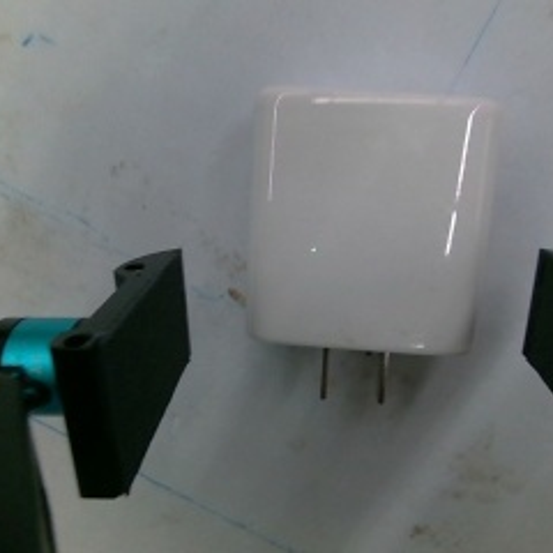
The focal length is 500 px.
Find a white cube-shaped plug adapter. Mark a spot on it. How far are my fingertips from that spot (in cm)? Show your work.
Where the fingertips would meet: at (356, 309), depth ≈ 11.4 cm
White cube-shaped plug adapter: at (372, 187), depth ≈ 9.6 cm
Forward = object depth - fingertip depth = 9.6 - 11.4 = -1.8 cm
Right of the fingertips ≈ 0.2 cm
Down from the fingertips ≈ -2.4 cm
Total distance = √(forward² + right² + down²) = √((-1.8)² + 0.2² + (-2.4)²) = 3.0 cm
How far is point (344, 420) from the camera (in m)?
0.13
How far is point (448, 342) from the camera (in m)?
0.10
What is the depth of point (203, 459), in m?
0.13
